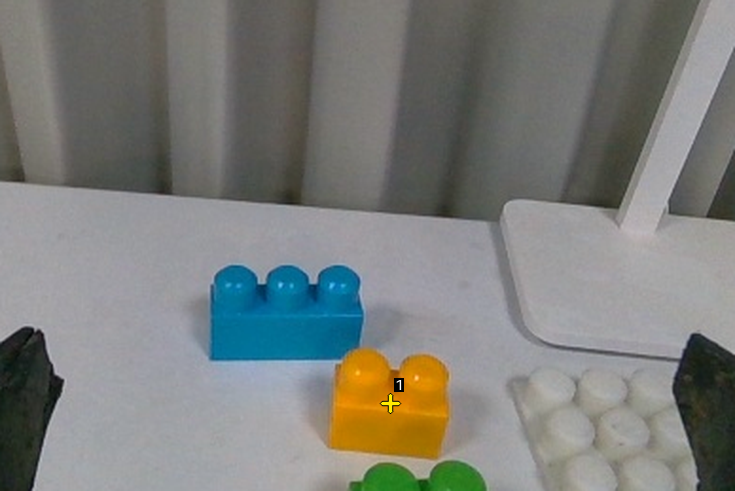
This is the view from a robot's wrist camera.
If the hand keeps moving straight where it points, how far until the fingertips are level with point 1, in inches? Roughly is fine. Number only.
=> 9
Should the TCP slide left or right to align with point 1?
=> right
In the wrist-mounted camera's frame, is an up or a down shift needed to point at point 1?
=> down
